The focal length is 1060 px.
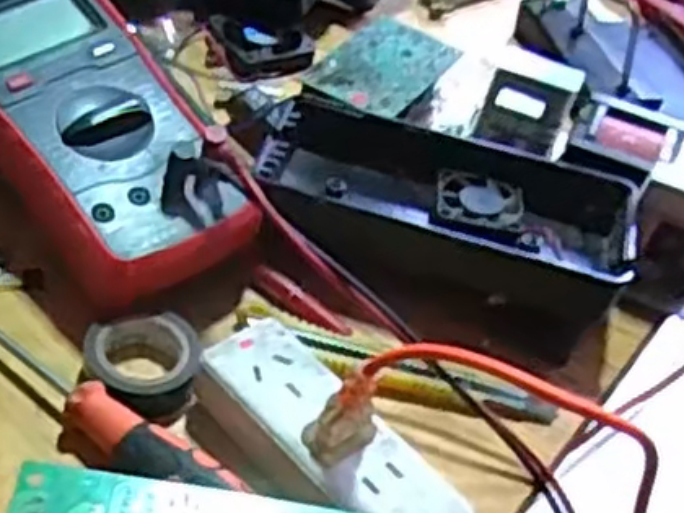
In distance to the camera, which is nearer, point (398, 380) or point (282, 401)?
point (282, 401)

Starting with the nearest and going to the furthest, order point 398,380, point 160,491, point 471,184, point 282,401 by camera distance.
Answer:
1. point 160,491
2. point 282,401
3. point 398,380
4. point 471,184

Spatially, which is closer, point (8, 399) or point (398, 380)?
point (8, 399)

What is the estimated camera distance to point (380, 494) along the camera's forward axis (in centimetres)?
39.4

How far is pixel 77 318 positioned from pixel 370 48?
0.239 metres

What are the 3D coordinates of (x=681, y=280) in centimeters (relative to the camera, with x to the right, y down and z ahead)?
(15.5, 1.3, 53.2)

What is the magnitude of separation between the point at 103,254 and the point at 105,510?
12.4 cm

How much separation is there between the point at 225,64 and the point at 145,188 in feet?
0.548

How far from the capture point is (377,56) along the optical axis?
59.6 cm

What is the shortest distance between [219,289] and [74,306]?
2.79 inches

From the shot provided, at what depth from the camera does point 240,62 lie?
609mm

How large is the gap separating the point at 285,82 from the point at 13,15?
0.486ft

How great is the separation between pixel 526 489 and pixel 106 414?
173 mm

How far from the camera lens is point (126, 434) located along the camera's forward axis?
0.397 m

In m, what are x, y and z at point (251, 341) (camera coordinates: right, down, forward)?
(-0.037, 0.034, 0.432)

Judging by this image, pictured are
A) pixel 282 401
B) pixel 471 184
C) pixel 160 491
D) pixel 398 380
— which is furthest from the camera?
pixel 471 184

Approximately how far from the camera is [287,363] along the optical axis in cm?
43.0

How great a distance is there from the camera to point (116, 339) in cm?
44.5

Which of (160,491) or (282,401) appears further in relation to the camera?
(282,401)

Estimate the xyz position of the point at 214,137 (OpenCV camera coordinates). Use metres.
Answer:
(-0.056, -0.052, 0.462)

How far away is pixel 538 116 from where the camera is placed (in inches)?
22.14

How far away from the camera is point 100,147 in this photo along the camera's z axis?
0.466m

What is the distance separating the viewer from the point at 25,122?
1.516 ft
